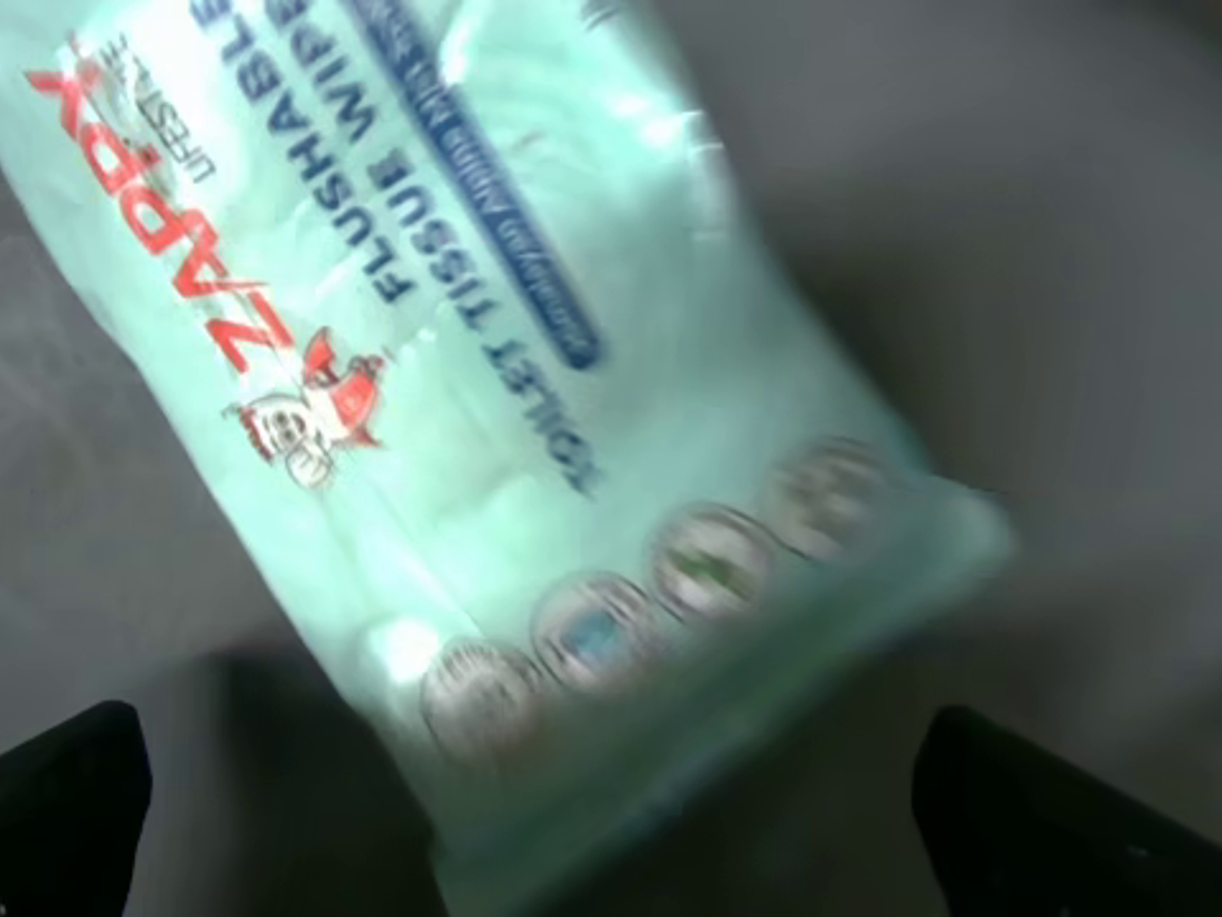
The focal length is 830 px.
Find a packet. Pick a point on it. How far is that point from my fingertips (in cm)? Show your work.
Where the fingertips would meet: pixel (516, 752), depth ≈ 9.5 cm
Packet: pixel (596, 518), depth ≈ 9.4 cm
Ahead = object depth - fingertip depth = 9.4 - 9.5 = -0.1 cm
Right of the fingertips ≈ 0.9 cm
Down from the fingertips ≈ -2.7 cm
Straight-line distance = √(ahead² + right² + down²) = √((-0.1)² + 0.9² + (-2.7)²) = 2.8 cm
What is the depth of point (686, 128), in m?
0.092
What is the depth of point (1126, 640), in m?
0.142
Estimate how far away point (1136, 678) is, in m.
0.143
